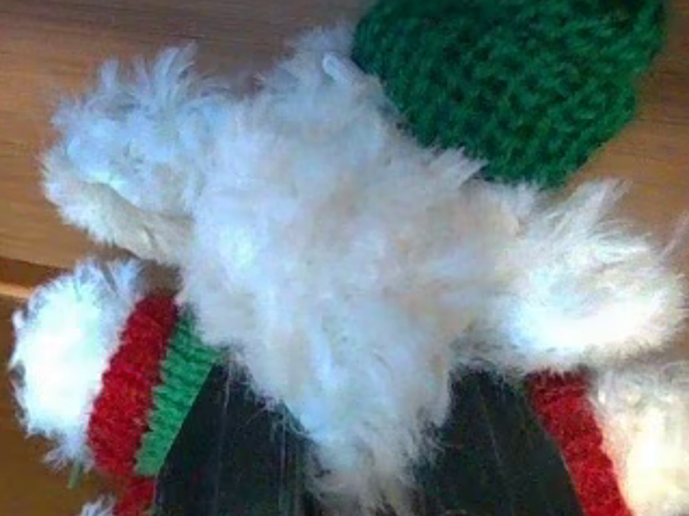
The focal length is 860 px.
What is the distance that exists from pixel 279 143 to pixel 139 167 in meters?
0.018

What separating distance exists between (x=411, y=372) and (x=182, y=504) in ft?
0.079

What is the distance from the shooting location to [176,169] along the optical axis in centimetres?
9.5

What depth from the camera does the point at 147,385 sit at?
90 millimetres

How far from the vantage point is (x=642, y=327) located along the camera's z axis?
0.097 m

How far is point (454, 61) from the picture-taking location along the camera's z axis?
0.315ft

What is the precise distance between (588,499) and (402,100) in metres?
0.047

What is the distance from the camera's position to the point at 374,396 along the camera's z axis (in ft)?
0.259

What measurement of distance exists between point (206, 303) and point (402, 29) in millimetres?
40

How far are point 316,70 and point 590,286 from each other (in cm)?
3.9

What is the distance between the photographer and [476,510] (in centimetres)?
7.3

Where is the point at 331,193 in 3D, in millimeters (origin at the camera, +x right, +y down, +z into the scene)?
(-2, -7, 88)

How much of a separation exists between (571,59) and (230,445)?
0.057 meters

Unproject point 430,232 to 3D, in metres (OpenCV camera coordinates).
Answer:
(0.009, -0.003, 0.089)

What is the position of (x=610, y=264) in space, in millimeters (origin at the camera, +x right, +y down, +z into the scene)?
(29, 1, 99)

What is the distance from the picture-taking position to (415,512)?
0.075 meters

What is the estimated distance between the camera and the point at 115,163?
99 millimetres

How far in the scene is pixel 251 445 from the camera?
0.076 m

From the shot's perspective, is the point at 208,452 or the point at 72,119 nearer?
the point at 208,452
